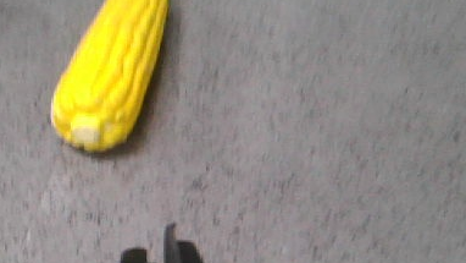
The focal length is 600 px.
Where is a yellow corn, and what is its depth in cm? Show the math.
Location: (100, 89)
Edges: (82, 40), (151, 71)
Size in the image = sqrt((151 - 82)^2 + (71 - 40)^2) = 76 px
Real size ≈ 4.6 cm
Depth = focal length * real size / size in the image = 600 * 4.6 / 76 = 36.3 cm
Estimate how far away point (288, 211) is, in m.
0.34
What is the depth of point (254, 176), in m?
0.35
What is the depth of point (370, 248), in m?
0.32
